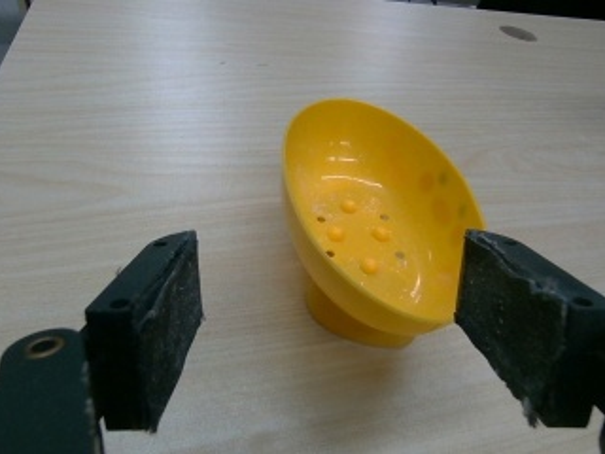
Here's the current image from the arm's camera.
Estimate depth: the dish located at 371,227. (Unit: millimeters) approx. 193 mm
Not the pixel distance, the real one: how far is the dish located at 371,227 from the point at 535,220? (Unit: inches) approx. 5.2 in
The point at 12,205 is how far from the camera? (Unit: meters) approx. 0.196 m
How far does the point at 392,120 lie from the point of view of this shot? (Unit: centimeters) approx. 20.2 cm
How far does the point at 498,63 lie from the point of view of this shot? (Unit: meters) approx. 0.446 m
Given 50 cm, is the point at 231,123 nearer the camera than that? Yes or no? yes
